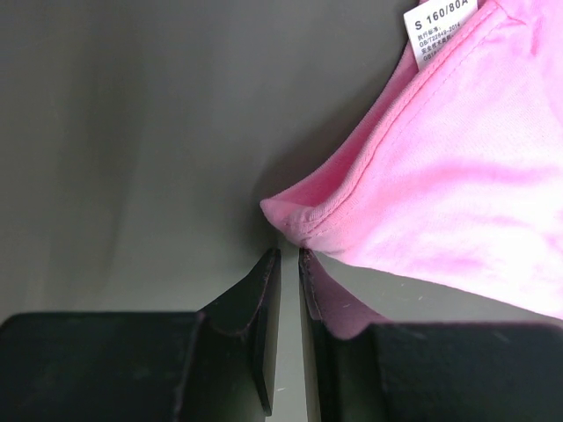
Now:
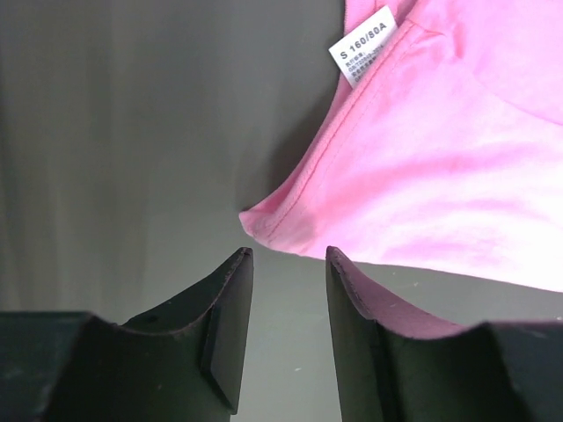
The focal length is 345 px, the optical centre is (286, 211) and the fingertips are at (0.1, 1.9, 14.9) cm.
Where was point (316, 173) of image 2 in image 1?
[373, 162]
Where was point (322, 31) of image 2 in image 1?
out of view
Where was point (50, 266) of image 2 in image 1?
out of view
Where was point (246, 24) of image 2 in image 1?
out of view
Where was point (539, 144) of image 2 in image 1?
out of view
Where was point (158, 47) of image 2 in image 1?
out of view
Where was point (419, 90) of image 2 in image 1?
[489, 84]
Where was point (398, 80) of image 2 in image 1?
[472, 67]
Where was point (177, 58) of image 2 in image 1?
out of view
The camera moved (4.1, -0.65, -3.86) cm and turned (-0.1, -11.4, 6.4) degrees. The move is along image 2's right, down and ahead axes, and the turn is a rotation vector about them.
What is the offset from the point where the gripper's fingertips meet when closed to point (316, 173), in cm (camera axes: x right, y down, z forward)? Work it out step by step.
Same point in image 1: (373, 162)
Lens distortion: small
Corrected for the turn = (373, 162) rotated by (0.1, 11.4, -6.4) degrees = (444, 144)
Parallax in x = 444 - 316 = 128 px
Pixels from centre = 444 - 286 = 158 px
Depth = (focal length * move right - pixels from centre * move ahead) / parallax = (345 * 4.1 - 158 * (-3.86)) / 128 = (1414.5 - (-609.88)) / 128 = 2024.38 / 128 = 15.8 cm
Right of the camera = (x - centre x) * depth / focal length = (316 - 286) * 15.8 / 345 = 1.4 cm
Down from the camera = (y - centre y) * depth / focal length = (173 - 211) * 15.8 / 345 = -1.7 cm
From the fingertips = (right, down, depth) - fingertips = (1.4, -1.7, 15.8) - (0.1, 1.9, 14.9) = (1.3, -3.6, 0.9) cm
Is that point where the fingertips would close? no
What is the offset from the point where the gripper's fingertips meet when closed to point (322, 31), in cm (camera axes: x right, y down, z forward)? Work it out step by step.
Same point in image 1: out of view, so can't triangulate
Depth ≈ 15.0 cm
Right of the camera = (x - centre x) * depth / focal length = (322 - 286) * 15.0 / 345 = 1.6 cm
Down from the camera = (y - centre y) * depth / focal length = (31 - 211) * 15.0 / 345 = -7.8 cm
From the fingertips = (right, down, depth) - fingertips = (1.6, -7.8, 15.0) - (0.1, 1.9, 14.9) = (1.5, -9.7, 0.1) cm
Is that point where the fingertips would close? no
